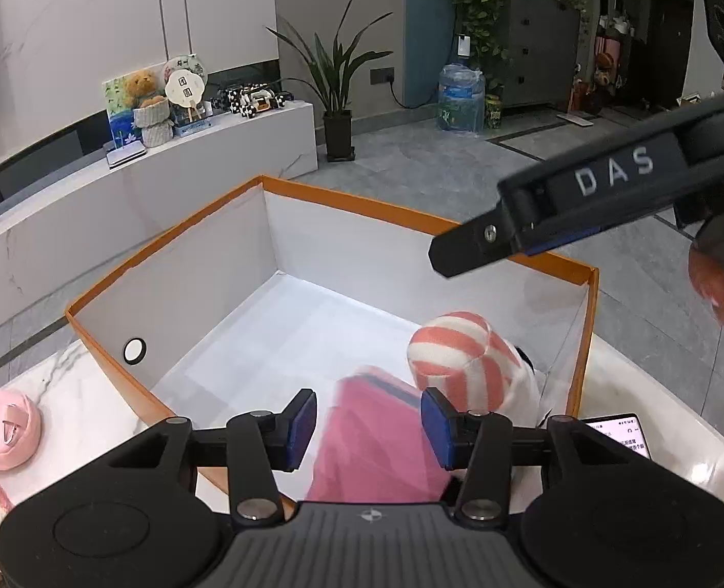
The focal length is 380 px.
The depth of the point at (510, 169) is 1610 mm.
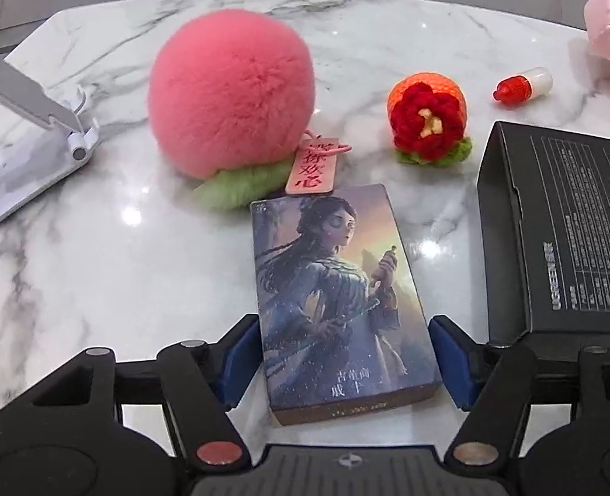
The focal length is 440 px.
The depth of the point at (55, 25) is 405 mm.
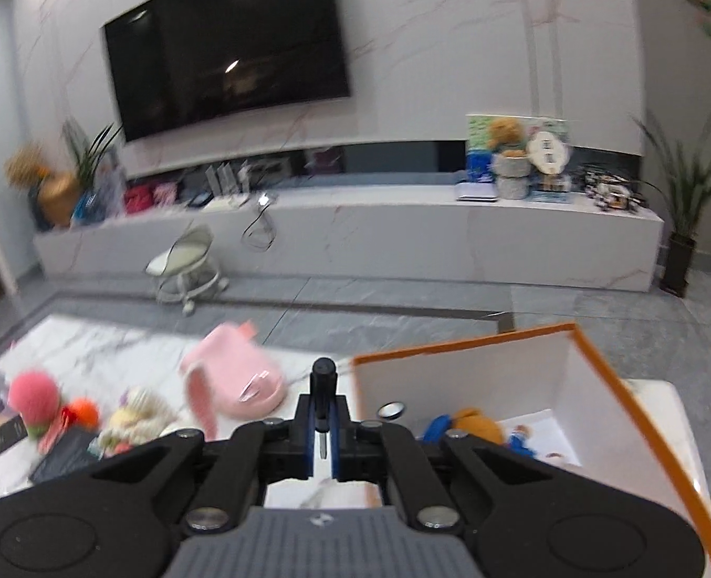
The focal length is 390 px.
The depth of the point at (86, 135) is 1787 mm.
